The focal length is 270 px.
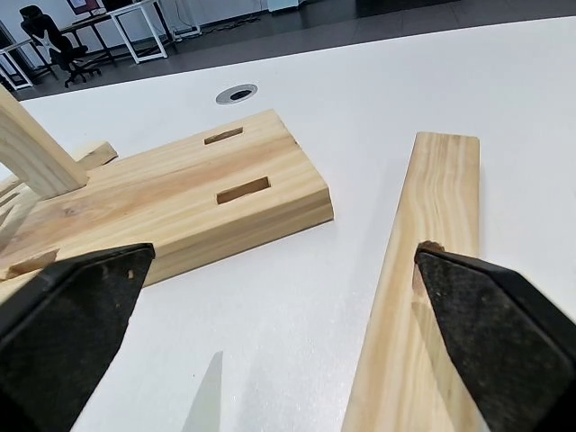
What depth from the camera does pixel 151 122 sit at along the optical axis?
1.174 feet

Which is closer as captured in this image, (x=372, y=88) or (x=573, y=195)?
(x=573, y=195)

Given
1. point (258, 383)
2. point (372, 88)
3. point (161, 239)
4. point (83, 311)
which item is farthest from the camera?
point (372, 88)

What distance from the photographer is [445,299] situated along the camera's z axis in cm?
7.8

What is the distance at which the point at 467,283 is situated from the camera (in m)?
0.071

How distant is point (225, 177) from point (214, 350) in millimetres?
108

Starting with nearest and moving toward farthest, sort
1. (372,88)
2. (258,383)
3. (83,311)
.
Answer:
(83,311) < (258,383) < (372,88)

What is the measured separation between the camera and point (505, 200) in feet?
0.498

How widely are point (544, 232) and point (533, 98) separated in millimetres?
147

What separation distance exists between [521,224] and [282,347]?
13.5 cm

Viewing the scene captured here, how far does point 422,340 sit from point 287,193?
0.101 metres

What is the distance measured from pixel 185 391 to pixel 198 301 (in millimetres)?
44

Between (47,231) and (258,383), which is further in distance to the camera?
(47,231)

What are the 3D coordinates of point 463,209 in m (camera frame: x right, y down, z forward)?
(0.085, -0.011, 0.131)

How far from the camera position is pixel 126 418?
11.9 centimetres

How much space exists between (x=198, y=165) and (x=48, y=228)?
0.112 metres

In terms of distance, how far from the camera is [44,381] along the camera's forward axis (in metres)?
0.054

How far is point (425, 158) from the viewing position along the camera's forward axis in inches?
6.32

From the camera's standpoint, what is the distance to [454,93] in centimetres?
24.2

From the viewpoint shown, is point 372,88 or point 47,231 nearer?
point 47,231

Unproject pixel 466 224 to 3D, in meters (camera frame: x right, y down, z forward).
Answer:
(0.083, -0.004, 0.125)

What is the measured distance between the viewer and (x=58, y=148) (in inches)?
8.39

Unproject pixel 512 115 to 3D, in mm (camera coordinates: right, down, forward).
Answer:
(168, -87, 202)
